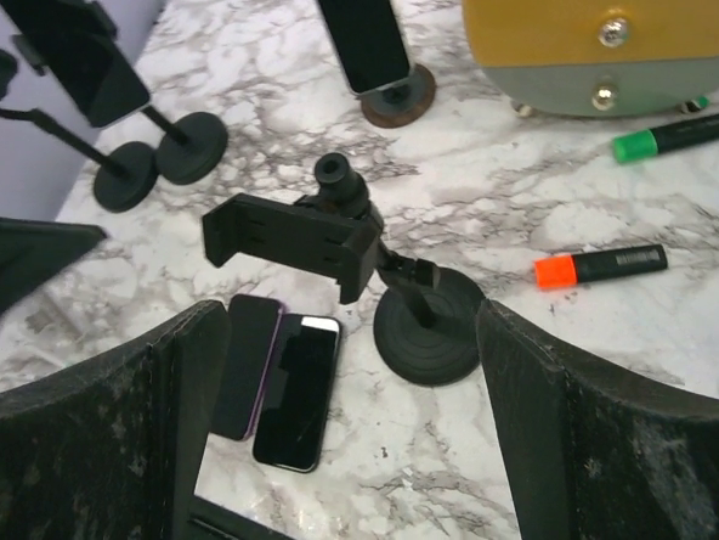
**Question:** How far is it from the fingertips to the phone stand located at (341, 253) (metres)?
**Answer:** roughly 0.055 metres

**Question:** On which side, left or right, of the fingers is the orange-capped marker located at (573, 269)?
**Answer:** right

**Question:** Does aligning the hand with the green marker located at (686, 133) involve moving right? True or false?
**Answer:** true

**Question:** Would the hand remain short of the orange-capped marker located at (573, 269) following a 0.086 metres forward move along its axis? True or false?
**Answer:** true

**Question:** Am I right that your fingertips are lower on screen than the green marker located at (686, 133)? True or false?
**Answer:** true

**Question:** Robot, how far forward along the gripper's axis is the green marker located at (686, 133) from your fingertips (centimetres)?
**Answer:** roughly 27.2 centimetres

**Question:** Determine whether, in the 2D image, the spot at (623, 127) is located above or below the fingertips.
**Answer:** above

